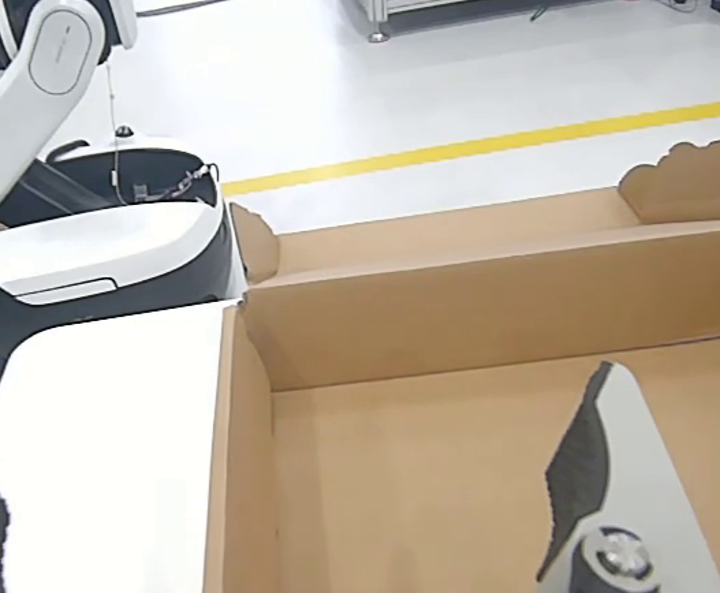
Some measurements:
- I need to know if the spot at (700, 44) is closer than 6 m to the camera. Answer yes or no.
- Yes.
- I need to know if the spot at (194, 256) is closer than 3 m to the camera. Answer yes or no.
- Yes.
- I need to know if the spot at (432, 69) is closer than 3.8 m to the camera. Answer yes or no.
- Yes.
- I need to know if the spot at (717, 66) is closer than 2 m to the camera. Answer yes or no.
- No.
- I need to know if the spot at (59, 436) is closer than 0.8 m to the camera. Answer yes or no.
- Yes.
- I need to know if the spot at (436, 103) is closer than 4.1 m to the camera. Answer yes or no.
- Yes.
